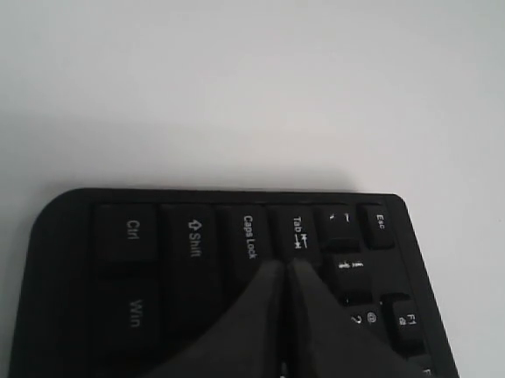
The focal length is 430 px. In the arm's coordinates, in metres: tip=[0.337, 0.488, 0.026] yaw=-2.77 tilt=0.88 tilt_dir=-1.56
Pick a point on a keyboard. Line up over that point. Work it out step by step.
Keyboard: pixel (131, 229)
Where the gripper would land: (238, 330)
Offset right in the picture ≈ -0.042 m
Offset up in the picture ≈ 0.025 m
Picture right, in the arm's axes = (cos(yaw), sin(yaw)) = (cos(-2.77), sin(-2.77)) = (-0.932, -0.363)
Picture up, in the arm's axes = (-sin(yaw), cos(yaw)) = (0.363, -0.932)
Move = offset right × picture right + offset up × picture up = -0.042 × (-0.932, -0.363) + 0.025 × (0.363, -0.932) = (0.048, -0.008) m
Target = tip + move = (0.337, 0.488) + (0.048, -0.008) = (0.385, 0.480) m
Length of the move = √(0.048² + (-0.008)²) = 0.049 m
Already lined up (within 0.02 m)? 0.049 ≥ 0.02, so no
